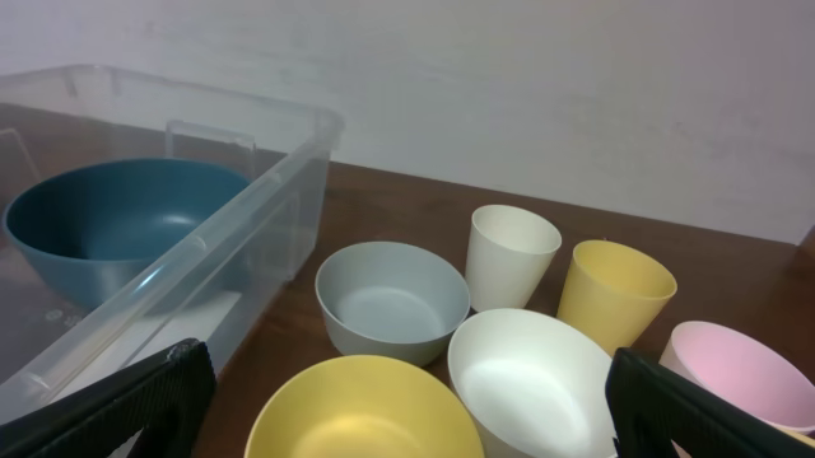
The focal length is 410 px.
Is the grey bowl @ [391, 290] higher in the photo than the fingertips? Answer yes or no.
yes
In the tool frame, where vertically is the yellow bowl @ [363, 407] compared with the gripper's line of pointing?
5.6 inches down
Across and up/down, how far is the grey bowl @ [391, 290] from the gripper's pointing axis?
0.5 inches left / 5.5 inches down
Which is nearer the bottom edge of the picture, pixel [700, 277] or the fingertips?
the fingertips
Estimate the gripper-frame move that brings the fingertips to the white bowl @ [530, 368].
3.8 inches right / 6.3 inches down / 6.8 inches forward
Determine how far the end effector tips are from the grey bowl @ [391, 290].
about 11.3 inches
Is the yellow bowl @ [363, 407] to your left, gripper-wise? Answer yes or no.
yes
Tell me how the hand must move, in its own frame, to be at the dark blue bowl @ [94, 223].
10.4 inches left / 2.8 inches down / 9.6 inches forward
